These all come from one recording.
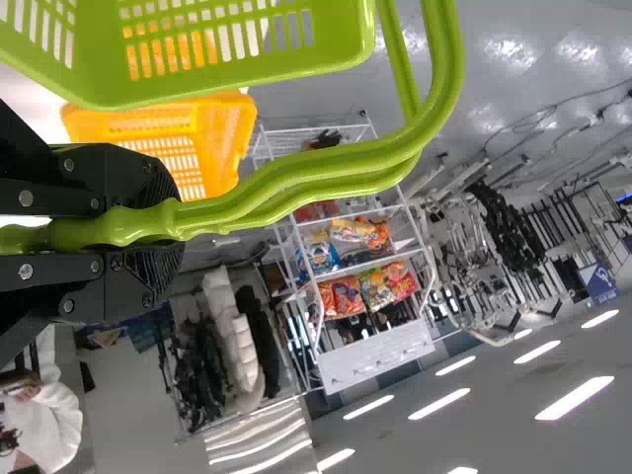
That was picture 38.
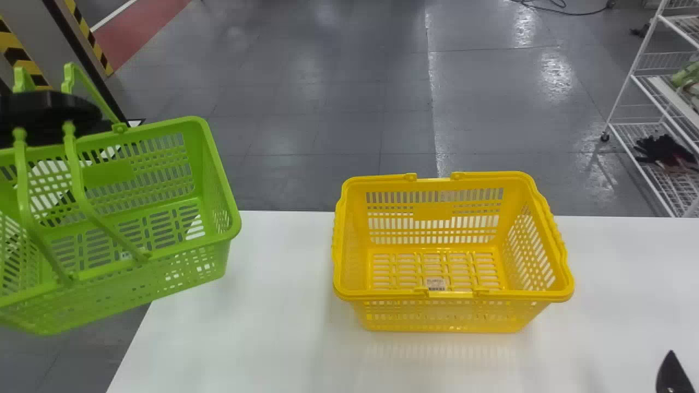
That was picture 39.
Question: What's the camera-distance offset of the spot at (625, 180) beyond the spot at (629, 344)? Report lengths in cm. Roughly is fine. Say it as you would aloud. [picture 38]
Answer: two hundred eighteen centimetres

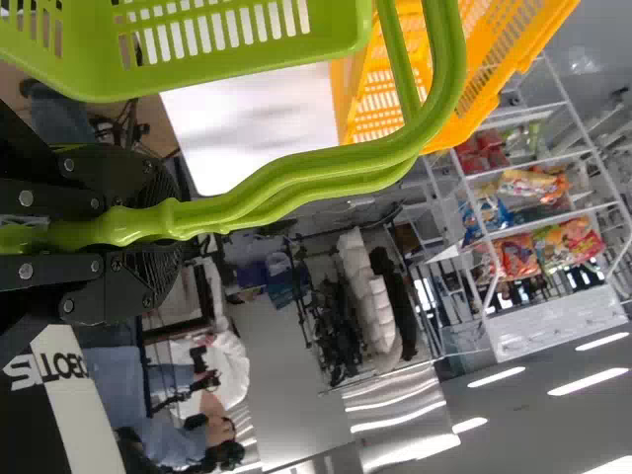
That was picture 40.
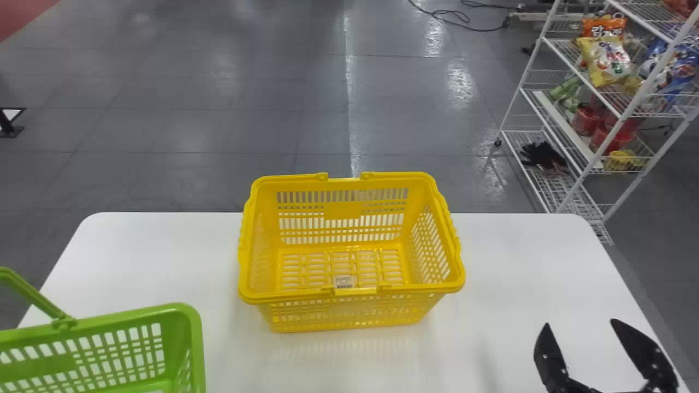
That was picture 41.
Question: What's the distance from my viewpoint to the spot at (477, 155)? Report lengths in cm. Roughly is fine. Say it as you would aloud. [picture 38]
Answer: three hundred eighty-two centimetres

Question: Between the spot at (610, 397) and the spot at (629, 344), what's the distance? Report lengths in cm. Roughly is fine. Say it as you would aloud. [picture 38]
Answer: two hundred three centimetres

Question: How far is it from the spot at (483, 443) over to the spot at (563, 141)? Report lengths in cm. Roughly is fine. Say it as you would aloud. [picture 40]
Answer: three hundred fifty-five centimetres

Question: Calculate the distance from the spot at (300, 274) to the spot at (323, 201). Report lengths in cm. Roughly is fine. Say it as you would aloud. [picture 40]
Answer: one hundred twelve centimetres

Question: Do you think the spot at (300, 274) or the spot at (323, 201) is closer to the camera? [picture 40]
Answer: the spot at (323, 201)

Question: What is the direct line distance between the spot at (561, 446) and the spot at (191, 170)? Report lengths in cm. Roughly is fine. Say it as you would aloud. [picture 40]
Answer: four hundred seventy-eight centimetres

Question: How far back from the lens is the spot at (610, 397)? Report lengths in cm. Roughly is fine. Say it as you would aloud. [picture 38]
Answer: four hundred sixteen centimetres

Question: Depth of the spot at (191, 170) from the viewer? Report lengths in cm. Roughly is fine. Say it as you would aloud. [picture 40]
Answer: ninety-seven centimetres

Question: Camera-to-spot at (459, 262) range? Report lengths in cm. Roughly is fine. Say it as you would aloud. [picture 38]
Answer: three hundred sixty-six centimetres

